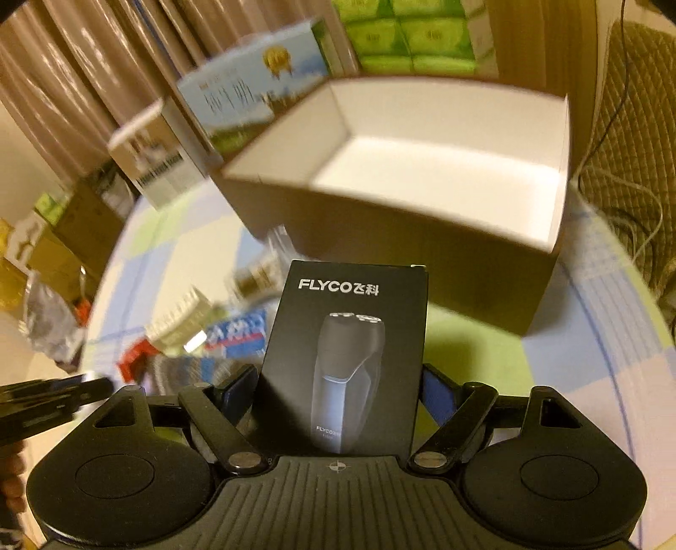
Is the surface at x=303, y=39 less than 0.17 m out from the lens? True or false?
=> False.
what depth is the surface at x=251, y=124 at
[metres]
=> The camera is 0.519 m from the surface at x=251, y=124.
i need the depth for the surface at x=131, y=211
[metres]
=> 1.327 m, roughly.
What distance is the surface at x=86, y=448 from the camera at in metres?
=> It's 0.048 m away.
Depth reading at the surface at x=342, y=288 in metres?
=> Maybe 0.148 m.
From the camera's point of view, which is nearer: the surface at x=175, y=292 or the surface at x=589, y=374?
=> The closer one is the surface at x=589, y=374.
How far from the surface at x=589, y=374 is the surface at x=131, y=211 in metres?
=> Around 1.759 m.
